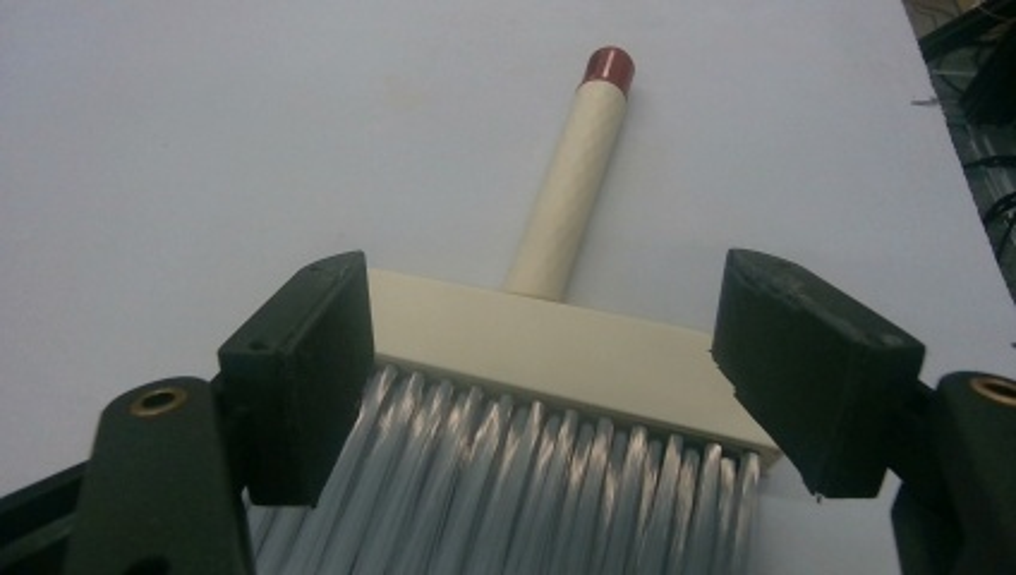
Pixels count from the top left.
1 centimeter wide hole, the brush handle at (552, 240) pass or not
Yes or no?
=> No
